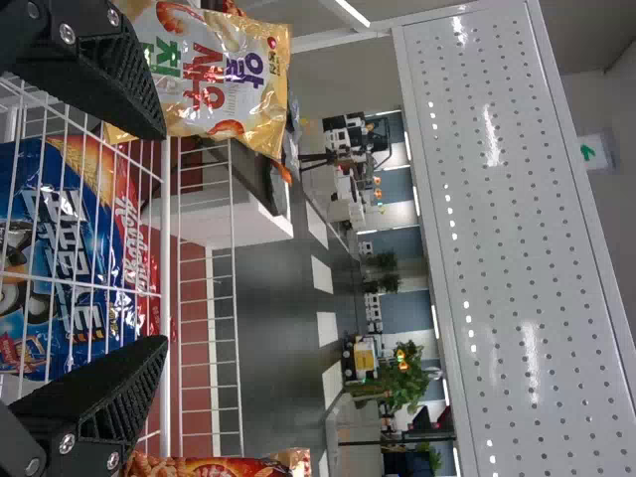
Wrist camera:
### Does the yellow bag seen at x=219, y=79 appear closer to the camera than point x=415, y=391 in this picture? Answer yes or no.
yes

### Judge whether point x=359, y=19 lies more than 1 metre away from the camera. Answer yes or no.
no

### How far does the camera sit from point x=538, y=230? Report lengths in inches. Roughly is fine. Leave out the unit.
17

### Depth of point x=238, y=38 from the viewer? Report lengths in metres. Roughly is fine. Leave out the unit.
0.49

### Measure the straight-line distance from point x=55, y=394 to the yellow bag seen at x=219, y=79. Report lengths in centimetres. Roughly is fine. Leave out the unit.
44

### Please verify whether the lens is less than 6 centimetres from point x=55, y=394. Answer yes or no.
no

